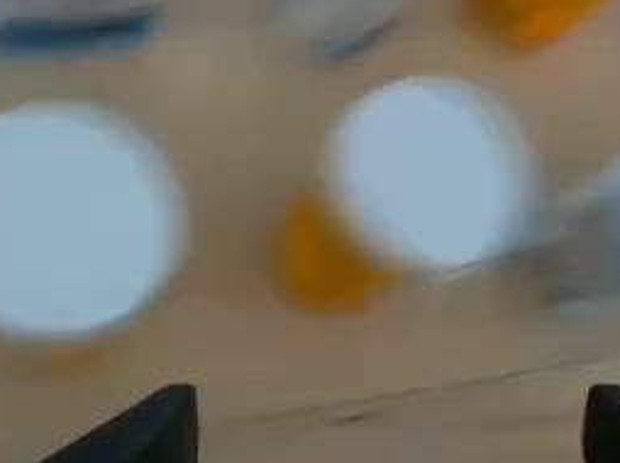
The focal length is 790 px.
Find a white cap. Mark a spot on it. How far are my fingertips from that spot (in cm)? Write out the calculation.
Where the fingertips would meet: pixel (403, 425), depth ≈ 11.0 cm
White cap: pixel (50, 210), depth ≈ 14.0 cm
Forward = object depth - fingertip depth = 14.0 - 11.0 = 3.0 cm
Right of the fingertips ≈ -6.0 cm
Down from the fingertips ≈ -3.3 cm
Distance = √(forward² + right² + down²) = √(3.0² + (-6.0)² + (-3.3)²) = 7.5 cm
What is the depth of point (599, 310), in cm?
24.4
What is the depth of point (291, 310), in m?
0.22
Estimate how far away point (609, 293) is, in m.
0.23
